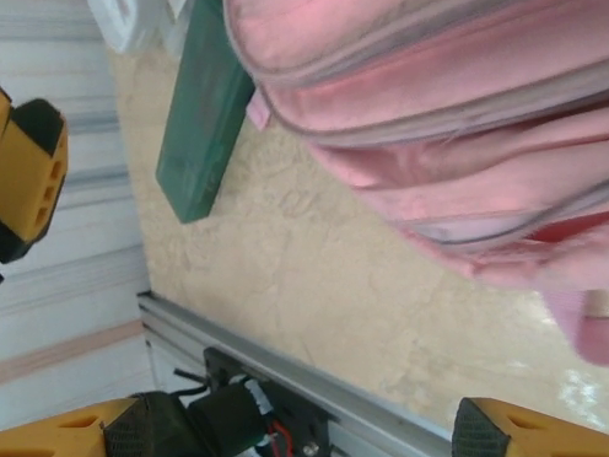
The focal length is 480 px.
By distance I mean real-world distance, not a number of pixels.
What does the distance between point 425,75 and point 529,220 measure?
0.061 m

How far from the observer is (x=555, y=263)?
0.532ft

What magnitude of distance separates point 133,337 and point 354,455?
45.3 cm

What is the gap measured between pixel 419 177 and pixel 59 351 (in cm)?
63.1

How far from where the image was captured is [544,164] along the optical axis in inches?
5.73

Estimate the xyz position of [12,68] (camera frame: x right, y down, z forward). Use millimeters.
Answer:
(-354, -194, 585)

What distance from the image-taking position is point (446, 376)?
28.6 cm

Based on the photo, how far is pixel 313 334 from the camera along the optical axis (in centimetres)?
38.2

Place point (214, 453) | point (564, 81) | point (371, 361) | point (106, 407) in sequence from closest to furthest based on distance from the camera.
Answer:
point (106, 407), point (564, 81), point (371, 361), point (214, 453)

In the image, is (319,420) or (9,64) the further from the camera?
(9,64)

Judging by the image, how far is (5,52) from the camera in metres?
0.579

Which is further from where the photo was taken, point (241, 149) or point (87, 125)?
point (87, 125)

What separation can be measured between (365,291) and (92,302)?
0.489m

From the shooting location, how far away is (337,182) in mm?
324

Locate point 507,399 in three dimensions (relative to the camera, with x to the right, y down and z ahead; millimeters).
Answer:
(109, 92, 256)

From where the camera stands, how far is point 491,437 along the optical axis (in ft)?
0.249

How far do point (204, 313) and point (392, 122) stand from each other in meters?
0.408

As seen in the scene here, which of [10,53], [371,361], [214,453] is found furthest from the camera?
[10,53]

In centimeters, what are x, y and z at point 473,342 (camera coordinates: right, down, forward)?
(9.3, 6.3, 26.5)

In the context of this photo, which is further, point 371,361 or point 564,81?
point 371,361

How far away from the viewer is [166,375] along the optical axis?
2.256ft

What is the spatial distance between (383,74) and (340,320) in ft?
0.683

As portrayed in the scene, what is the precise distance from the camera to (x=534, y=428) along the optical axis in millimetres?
77
